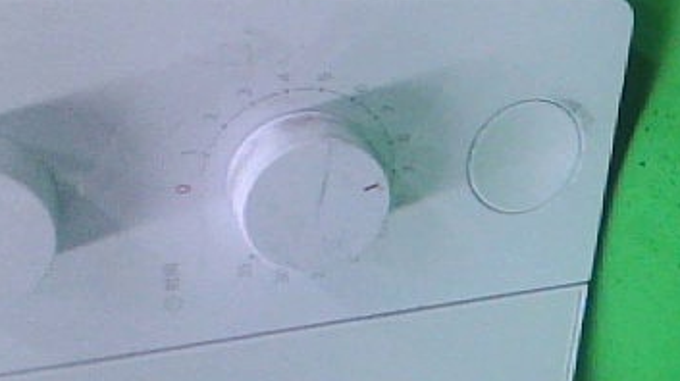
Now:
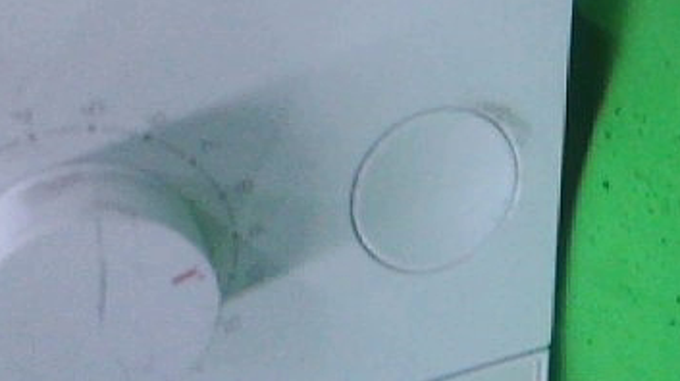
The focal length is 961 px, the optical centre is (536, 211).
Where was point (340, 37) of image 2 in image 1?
[480, 44]
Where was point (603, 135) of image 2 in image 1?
[641, 132]
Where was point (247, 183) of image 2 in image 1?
[407, 137]
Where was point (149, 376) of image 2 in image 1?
[337, 255]
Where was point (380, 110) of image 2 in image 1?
[498, 96]
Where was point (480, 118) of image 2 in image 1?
[562, 108]
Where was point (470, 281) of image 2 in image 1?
[540, 225]
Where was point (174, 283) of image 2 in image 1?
[364, 191]
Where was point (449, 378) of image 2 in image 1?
[516, 297]
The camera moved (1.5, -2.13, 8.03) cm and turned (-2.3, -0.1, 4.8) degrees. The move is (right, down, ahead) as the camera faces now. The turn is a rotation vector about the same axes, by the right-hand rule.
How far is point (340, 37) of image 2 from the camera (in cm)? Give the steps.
Match in image 1: (480, 44)
Lens distortion: small
Without the rotation = (480, 44) rotated by (2.3, 0.1, -4.8) degrees = (466, 9)
Parallax in x = 466 - 340 = 126 px
Pixels from centre = 466 - 536 = -70 px
Depth = (focal length · move right - pixels from centre · move ahead) / parallax = (961 · 1.5 - (-70) · 8.03) / 126 = (1441.5 - (-562.1)) / 126 = 2003.6 / 126 = 15.9 cm
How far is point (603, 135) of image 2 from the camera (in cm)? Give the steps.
Match in image 1: (641, 132)
Lens distortion: small
Without the rotation = (641, 132) rotated by (2.3, 0.1, -4.8) degrees = (635, 84)
Parallax in y = 84 - 135 = -51 px
Pixels from centre = 84 - 211 = -127 px
Depth = (focal length · move down - pixels from centre · move ahead) / parallax = (961 · (-2.13) - (-127) · 8.03) / (-51) = (-2046.93 - (-1019.81)) / (-51) = -1027.12 / (-51) = 20.1 cm
